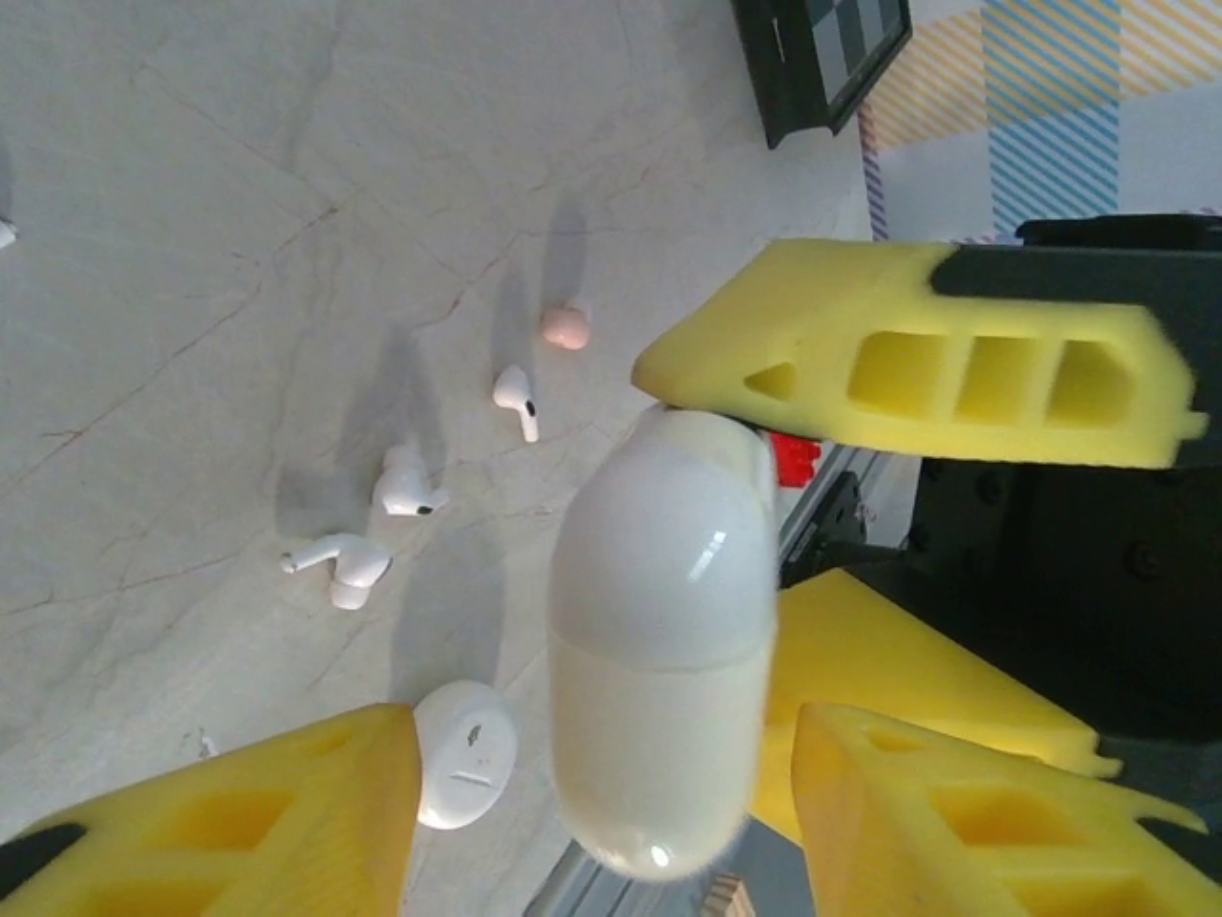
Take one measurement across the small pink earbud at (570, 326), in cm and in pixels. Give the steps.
Physical size: about 2.0 cm
Endpoints: (541, 326), (589, 326)
Size in the image = 589 - 541 = 48 px
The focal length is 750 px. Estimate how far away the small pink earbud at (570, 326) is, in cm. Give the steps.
Depth = focal length * physical size / size in the image = 750 * 2.0 / 48 = 31.2 cm
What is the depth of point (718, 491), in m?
0.073
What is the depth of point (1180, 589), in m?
0.111
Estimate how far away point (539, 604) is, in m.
0.311
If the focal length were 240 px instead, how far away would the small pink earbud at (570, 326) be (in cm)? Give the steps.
Depth = focal length * physical size / size in the image = 240 * 2.0 / 48 = 10.0 cm
